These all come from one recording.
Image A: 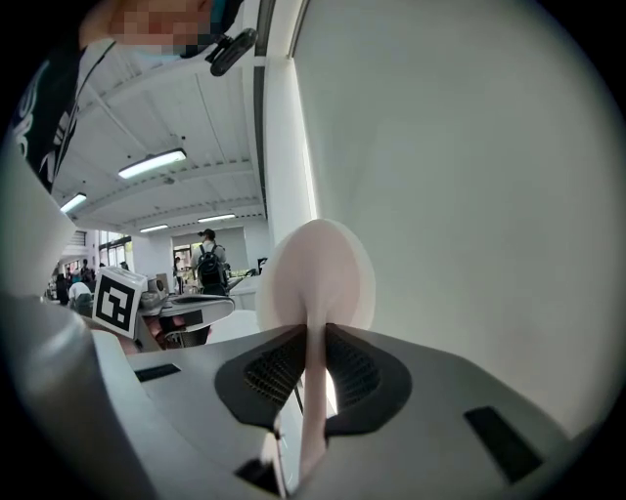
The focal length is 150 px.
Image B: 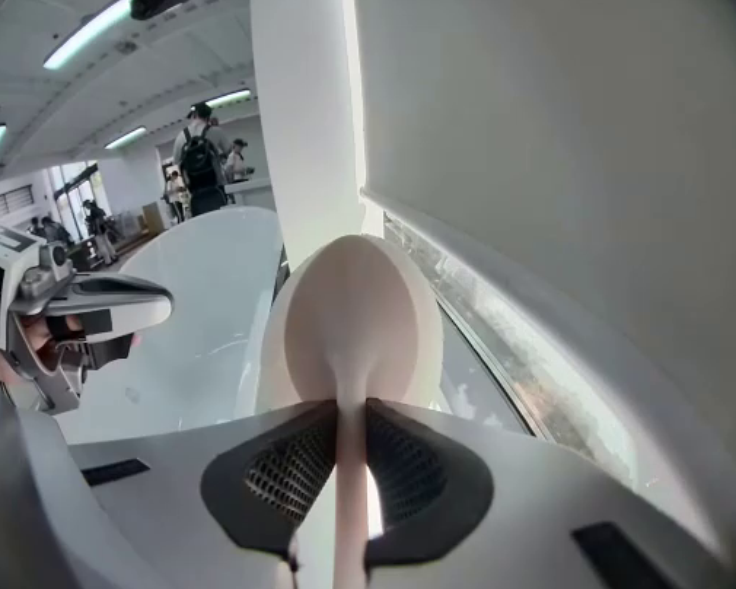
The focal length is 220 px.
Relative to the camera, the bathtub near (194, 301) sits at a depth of 32.3 in.
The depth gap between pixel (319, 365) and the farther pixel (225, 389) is 25.0 in.
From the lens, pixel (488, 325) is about 16.0 in away.
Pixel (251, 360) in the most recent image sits 12.0 in from the camera.
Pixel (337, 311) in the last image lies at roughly 4.3 in from the camera.
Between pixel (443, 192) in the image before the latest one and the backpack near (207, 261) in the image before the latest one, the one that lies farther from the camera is the backpack near (207, 261) in the image before the latest one.
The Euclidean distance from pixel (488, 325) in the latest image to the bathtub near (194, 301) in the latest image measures 43.0 in.
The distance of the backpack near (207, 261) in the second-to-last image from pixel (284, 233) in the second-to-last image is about 70.3 in.
